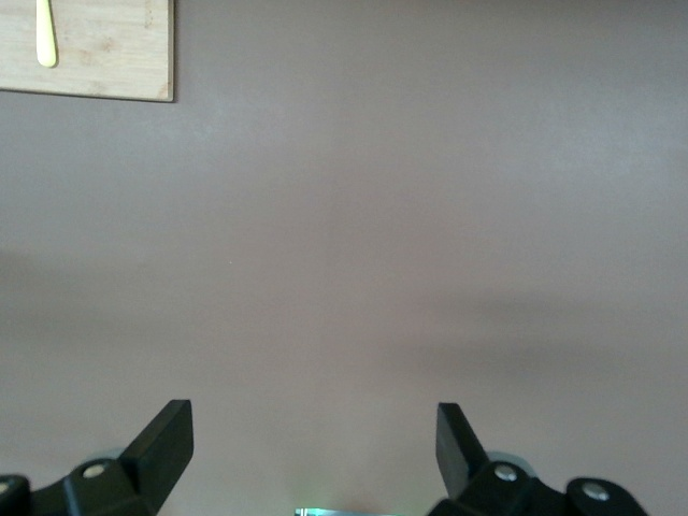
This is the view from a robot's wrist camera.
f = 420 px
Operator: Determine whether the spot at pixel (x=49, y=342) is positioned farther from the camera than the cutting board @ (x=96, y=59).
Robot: Yes
